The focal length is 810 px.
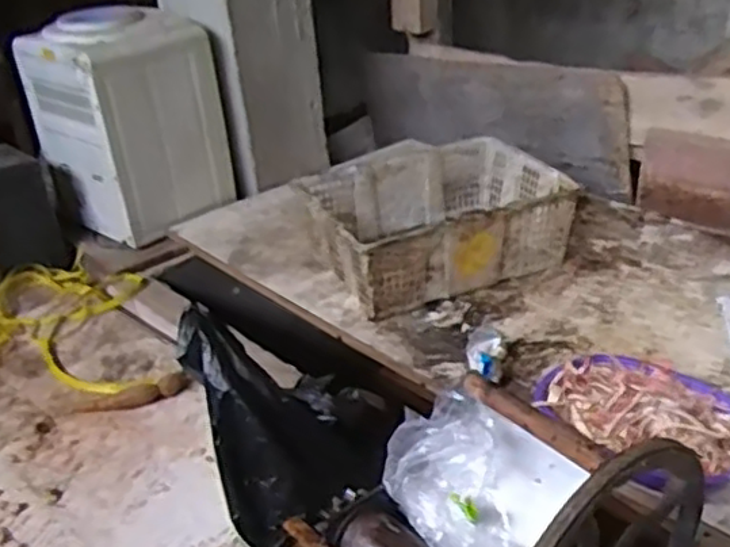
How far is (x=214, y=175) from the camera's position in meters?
1.884

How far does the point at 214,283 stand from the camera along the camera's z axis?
5.807 feet

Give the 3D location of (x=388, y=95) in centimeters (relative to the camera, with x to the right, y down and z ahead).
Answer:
(6.4, -46.9, 222.5)

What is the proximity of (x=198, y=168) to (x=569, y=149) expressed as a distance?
846 mm

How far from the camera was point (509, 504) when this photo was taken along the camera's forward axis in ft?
2.351

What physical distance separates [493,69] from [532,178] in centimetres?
42.3

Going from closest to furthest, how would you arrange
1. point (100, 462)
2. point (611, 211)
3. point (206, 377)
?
1. point (206, 377)
2. point (100, 462)
3. point (611, 211)

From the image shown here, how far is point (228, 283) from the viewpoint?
1767 millimetres

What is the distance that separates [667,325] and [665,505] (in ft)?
2.548

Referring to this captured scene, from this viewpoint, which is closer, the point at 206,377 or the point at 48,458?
the point at 206,377

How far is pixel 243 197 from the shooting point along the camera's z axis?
1.975 m

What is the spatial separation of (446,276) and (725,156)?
0.635 meters

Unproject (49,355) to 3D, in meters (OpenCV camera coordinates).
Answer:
(-0.580, 0.154, 1.513)

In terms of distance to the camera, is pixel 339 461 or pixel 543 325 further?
pixel 543 325

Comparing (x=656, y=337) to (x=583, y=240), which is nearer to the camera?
(x=656, y=337)

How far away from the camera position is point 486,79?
1.959 m

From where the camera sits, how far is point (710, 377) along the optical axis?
1.240 metres

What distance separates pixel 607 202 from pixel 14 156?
1.285 meters

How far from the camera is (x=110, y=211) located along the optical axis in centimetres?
177.6

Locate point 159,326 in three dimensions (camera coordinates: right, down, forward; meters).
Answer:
(-0.408, 0.109, 1.628)

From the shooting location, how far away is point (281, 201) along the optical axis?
6.388ft

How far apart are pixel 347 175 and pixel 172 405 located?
58.9 centimetres

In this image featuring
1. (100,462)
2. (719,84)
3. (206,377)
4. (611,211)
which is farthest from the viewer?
(611,211)
